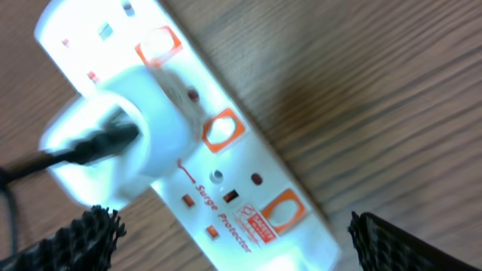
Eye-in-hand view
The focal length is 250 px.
Tell me how much farther the gripper must advance to line up with the orange-red switch at (188, 199). Answer: 3.8 centimeters
Find the left/right offset of the orange-red switch at (188, 199) relative to the tips of the gripper. Answer: 2.9 centimeters left
